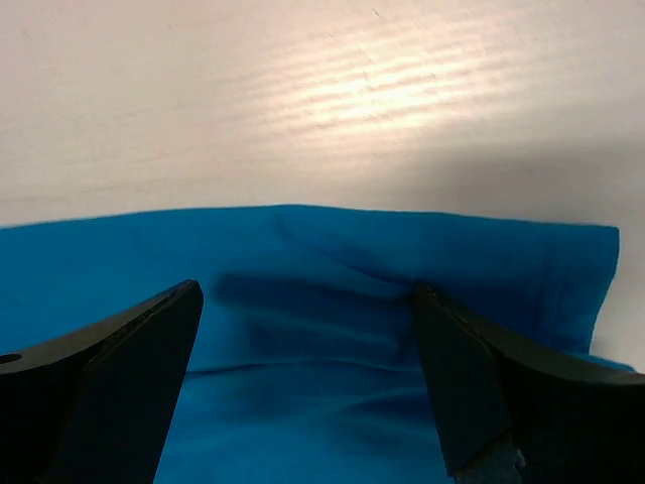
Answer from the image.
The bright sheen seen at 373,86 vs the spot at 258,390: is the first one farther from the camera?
No.
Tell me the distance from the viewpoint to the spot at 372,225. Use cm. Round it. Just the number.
15
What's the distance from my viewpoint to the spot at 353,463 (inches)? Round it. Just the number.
7
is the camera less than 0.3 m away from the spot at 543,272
Yes.
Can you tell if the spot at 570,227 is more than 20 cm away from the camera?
No.
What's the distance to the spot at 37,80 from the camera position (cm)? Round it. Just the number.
17
